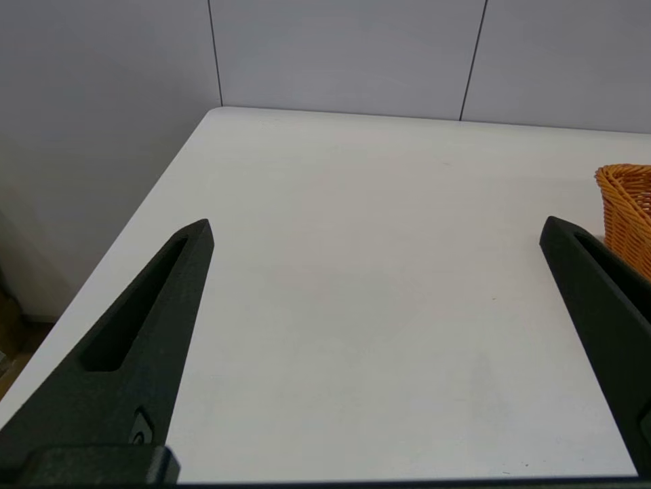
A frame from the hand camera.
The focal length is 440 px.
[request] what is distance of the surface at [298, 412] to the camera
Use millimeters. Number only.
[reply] 311
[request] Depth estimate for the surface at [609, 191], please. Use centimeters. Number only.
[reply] 39.5
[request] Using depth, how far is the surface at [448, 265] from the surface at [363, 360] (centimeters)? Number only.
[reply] 14.9
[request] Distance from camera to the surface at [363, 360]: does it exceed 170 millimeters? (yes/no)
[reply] yes
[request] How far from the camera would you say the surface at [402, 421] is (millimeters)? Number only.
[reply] 308
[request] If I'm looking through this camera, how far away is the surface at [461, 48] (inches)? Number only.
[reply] 24.8
